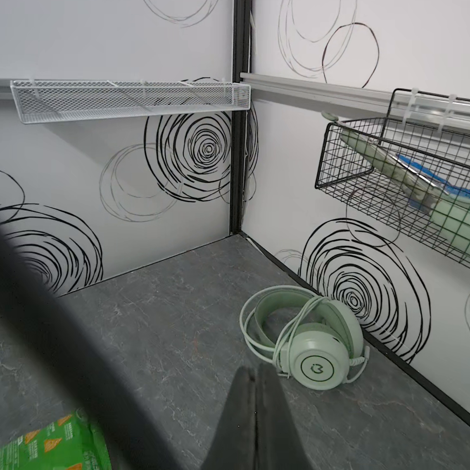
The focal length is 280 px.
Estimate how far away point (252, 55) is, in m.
0.709
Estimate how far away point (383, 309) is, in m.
0.578
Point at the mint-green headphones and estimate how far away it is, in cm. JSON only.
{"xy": [316, 350], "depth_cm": 42.5}
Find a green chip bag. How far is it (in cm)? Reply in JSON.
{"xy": [65, 446], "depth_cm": 34.8}
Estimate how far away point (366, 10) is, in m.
0.467
